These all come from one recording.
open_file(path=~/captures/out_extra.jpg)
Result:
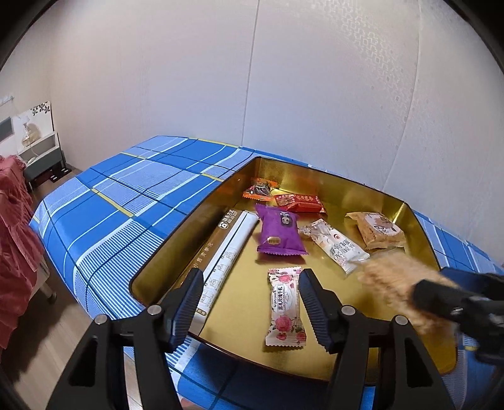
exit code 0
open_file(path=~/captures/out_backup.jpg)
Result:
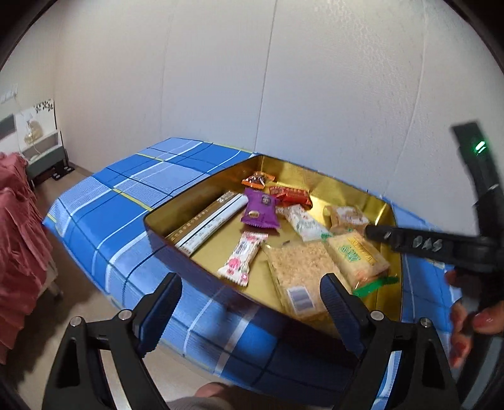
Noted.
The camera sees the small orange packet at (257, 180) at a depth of 34.6 cm.
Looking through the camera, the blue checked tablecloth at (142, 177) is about 36.3 cm away.
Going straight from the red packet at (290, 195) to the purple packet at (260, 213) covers 8.7 cm.
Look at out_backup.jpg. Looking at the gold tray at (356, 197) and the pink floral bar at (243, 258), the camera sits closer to the pink floral bar.
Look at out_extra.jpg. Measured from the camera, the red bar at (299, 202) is 27.0 cm away.
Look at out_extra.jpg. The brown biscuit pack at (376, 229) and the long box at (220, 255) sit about 19.9 cm from each other.
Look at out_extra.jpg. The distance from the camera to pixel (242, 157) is 42.4 cm.
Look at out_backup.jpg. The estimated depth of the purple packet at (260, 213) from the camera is 26.9 cm.
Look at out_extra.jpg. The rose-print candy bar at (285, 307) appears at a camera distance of 14.7 cm.
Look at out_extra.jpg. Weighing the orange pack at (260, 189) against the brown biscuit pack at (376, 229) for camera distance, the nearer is the brown biscuit pack.
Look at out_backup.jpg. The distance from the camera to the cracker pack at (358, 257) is 19.4 cm.
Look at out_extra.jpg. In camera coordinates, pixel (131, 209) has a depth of 24.9 cm.
